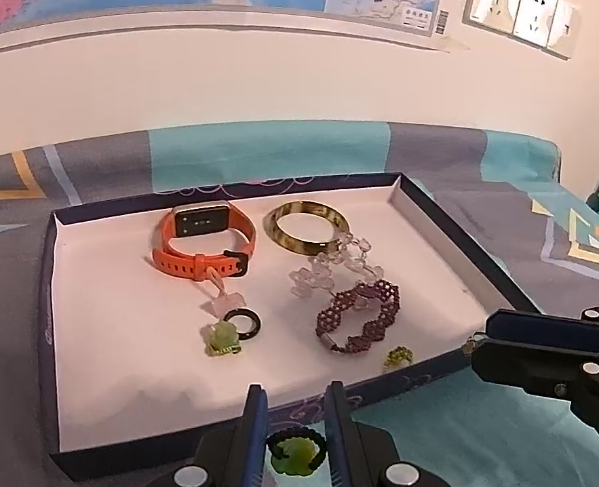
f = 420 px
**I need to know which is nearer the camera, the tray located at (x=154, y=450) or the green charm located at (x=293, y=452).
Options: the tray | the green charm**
the green charm

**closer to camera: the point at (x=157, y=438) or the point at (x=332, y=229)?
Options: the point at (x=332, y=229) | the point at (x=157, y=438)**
the point at (x=157, y=438)

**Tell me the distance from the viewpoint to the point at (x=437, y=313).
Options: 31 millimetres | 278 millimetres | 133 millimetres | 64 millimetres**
278 millimetres

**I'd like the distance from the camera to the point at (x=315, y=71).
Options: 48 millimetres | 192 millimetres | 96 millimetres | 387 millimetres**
387 millimetres

